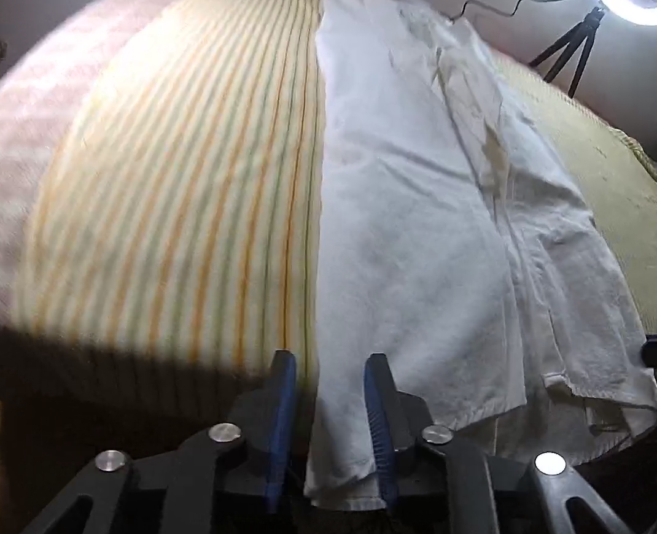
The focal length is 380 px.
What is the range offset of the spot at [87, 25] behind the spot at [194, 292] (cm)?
about 9.8 centimeters
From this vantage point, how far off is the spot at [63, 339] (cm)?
about 12.9 centimeters
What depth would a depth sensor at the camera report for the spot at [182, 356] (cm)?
about 14.2 centimeters
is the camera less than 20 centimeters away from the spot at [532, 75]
no
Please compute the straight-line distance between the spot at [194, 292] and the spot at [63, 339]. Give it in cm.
about 6.3 centimeters
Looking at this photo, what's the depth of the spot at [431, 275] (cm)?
about 18.6 centimeters
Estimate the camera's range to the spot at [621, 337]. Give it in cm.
about 19.2 centimeters
